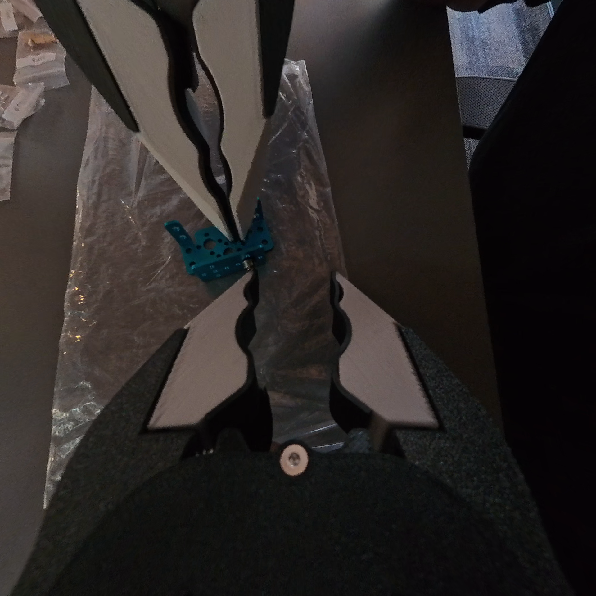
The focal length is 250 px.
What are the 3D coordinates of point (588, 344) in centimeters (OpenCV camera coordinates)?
(13.5, 2.1, 11.6)

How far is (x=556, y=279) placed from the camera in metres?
0.133

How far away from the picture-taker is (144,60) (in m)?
0.095

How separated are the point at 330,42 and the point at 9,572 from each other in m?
0.408

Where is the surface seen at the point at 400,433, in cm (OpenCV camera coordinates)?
(2.5, 3.3, 6.1)

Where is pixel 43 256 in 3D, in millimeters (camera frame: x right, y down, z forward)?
(-163, -26, 160)

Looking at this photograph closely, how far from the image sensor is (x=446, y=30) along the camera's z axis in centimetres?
23.5

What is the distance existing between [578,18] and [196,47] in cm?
21.4

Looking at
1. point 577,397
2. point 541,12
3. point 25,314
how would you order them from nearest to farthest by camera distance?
point 577,397 → point 25,314 → point 541,12

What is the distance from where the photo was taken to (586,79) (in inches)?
5.23

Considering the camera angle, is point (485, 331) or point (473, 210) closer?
point (485, 331)

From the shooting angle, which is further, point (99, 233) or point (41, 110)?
point (41, 110)

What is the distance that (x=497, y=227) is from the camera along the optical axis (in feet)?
0.556

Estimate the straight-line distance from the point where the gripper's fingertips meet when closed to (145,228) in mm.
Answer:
108

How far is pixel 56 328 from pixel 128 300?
4.2 cm

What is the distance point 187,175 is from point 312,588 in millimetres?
142

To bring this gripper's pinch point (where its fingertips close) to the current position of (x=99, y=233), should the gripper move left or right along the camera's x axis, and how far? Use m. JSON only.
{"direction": "left", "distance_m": 0.132}

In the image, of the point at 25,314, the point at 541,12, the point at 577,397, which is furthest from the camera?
the point at 541,12

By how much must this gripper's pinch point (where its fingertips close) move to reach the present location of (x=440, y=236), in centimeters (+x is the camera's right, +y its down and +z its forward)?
(10.1, -2.9, 2.4)

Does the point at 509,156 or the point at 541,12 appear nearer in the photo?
the point at 509,156

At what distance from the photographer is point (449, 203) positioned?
0.605 feet

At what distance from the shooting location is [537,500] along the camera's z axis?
0.130 m

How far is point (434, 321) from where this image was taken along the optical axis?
160 millimetres

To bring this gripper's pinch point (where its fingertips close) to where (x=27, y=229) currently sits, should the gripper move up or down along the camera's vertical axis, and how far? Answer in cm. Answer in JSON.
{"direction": "up", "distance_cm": 3.0}

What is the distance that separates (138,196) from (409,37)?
279mm

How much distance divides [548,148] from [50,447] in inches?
12.74

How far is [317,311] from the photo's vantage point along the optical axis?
159 millimetres
